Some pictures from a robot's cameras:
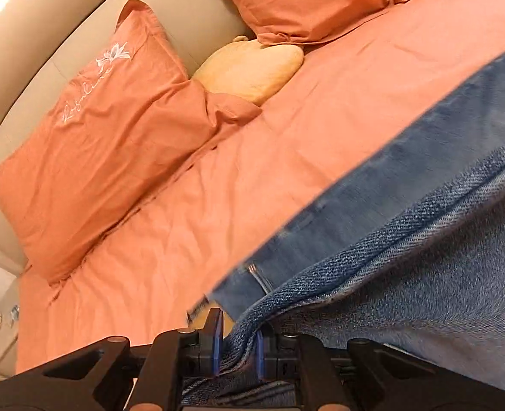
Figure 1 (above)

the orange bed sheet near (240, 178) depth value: 19.5 inches
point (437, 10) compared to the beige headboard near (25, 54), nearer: point (437, 10)
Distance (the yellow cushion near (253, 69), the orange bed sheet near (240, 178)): 10.3 inches
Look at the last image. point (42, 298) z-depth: 27.4 inches
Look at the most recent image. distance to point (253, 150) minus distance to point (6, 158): -8.2 inches
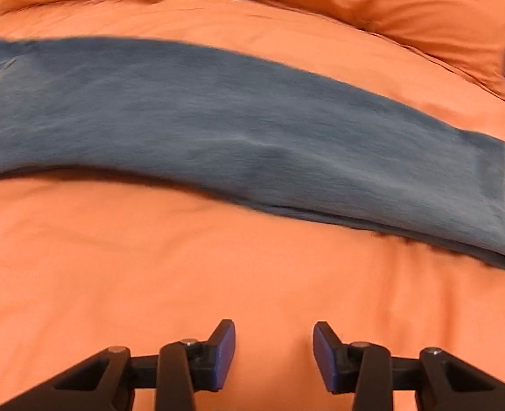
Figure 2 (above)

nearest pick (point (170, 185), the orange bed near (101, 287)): the orange bed near (101, 287)
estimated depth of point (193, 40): 17.5 inches
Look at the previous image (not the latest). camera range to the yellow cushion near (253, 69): 23.7 inches
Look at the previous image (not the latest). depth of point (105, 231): 25.6 inches
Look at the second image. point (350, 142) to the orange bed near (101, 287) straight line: 9.4 inches
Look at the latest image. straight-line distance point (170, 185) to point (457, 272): 9.3 inches
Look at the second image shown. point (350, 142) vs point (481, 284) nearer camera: point (481, 284)
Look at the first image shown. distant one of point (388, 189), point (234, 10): point (234, 10)
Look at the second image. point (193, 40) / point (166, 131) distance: 10.0 inches
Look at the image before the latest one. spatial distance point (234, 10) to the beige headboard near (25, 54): 22.5 inches
